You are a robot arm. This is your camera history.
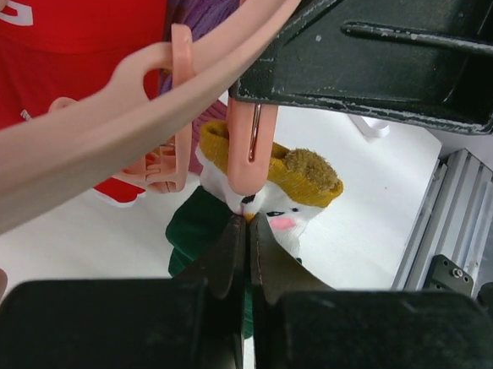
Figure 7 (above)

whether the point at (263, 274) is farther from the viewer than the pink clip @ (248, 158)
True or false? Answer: false
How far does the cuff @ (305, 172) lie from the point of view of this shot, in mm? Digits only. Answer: 129
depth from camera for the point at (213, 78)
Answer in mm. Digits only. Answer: 64
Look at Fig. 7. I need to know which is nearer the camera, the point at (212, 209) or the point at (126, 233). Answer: point at (212, 209)
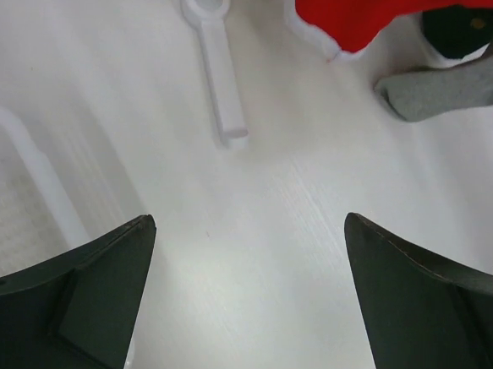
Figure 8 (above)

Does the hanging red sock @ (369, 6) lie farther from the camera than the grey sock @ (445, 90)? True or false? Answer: false
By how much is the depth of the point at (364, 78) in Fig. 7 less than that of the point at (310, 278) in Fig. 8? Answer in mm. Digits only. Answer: 329
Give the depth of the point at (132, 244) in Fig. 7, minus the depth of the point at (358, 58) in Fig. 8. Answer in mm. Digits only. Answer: -120
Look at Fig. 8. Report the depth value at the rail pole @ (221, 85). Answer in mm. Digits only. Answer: 400
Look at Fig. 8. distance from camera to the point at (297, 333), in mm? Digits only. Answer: 421
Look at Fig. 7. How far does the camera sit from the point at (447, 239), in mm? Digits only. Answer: 498
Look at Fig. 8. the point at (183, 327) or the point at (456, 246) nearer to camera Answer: point at (183, 327)
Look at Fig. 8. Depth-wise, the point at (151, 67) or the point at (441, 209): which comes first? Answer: point at (151, 67)
